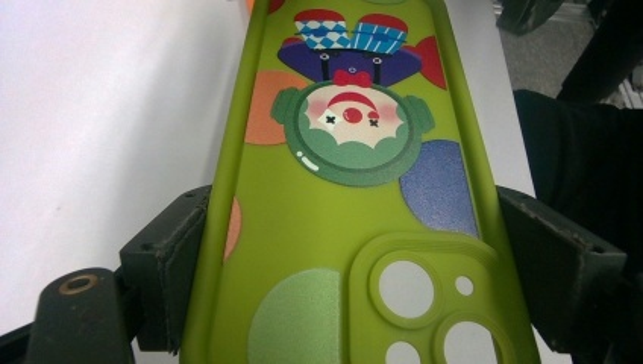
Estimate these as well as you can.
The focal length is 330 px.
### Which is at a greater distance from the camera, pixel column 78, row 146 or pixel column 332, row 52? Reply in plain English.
Looks like pixel column 78, row 146.

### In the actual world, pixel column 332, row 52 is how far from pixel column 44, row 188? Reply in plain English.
It comes to 6.8 inches.

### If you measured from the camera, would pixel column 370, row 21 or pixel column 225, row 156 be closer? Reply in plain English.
It's pixel column 225, row 156.

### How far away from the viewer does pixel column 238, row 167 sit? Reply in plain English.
Its depth is about 3.4 inches.

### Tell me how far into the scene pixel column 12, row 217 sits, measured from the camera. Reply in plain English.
That's 6.6 inches.

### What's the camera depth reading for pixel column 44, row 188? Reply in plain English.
Somewhere near 6.9 inches.

